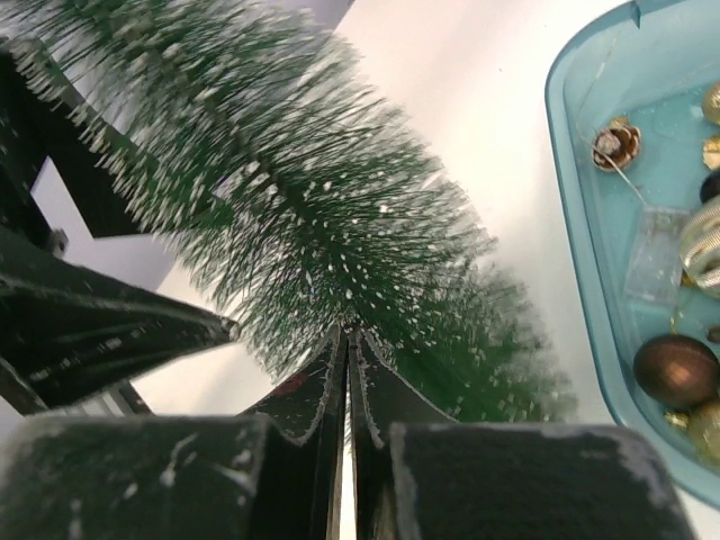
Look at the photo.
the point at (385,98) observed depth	21.8 inches
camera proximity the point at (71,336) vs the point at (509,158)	The point at (71,336)
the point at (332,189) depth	6.2 inches
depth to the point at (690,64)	14.4 inches
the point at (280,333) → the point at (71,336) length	3.2 inches
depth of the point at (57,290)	5.7 inches
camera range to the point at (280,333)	6.6 inches
